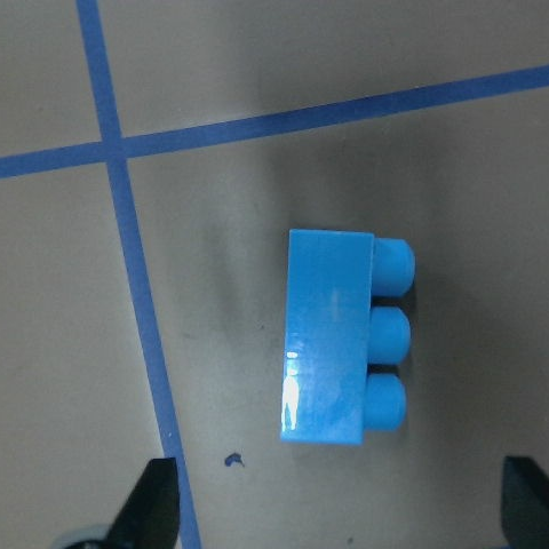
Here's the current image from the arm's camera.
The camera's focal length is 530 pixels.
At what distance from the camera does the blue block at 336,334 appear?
22.7 centimeters

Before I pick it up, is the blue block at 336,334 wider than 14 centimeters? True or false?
false

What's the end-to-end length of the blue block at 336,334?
9.2 centimeters

